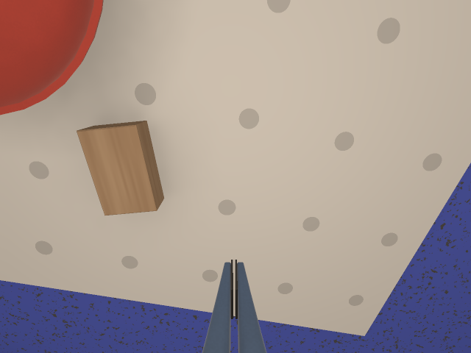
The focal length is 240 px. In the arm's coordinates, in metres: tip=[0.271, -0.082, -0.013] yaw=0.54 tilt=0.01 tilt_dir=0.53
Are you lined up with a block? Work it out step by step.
Block: pixel (123, 167)
Spot straight below the gripper: (233, 210)
Error right in the image: about -0.059 m
Error up in the image: about 0.038 m
Image right, in the arm's axes = (cos(yaw), sin(yaw)) = (cos(0.54), sin(0.54)) = (0.858, 0.514)
Image up, in the arm's axes = (-sin(yaw), cos(yaw)) = (-0.514, 0.858)
Move = error right * image right + error up * image up = -0.059 * (0.858, 0.514) + 0.038 * (-0.514, 0.858) = (-0.070, 0.002) m
Target = tip + move = (0.271, -0.082) + (-0.070, 0.002) = (0.201, -0.080) m
Distance to move = sqrt((-0.070)^2 + 0.002^2) = 0.070 m
Lined up (within 0.02 m)? 0.070 >= 0.02, so no
